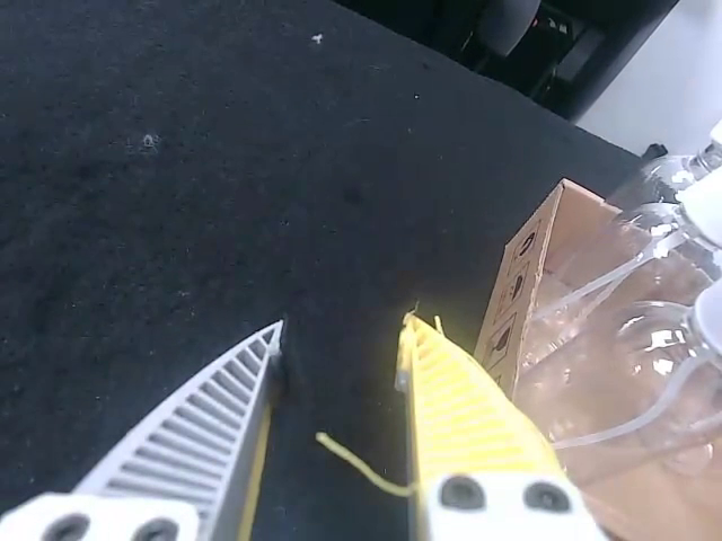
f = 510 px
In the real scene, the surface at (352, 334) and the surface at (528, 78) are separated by 171.7 cm, point to point.
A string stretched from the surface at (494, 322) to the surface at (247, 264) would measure 10.9 cm.
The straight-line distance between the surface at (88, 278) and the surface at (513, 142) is 27.1 cm.
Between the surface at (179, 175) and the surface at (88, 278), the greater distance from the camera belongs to the surface at (179, 175).
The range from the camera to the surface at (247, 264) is 21.9 cm.
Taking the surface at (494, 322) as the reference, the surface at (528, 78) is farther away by 147.3 cm.
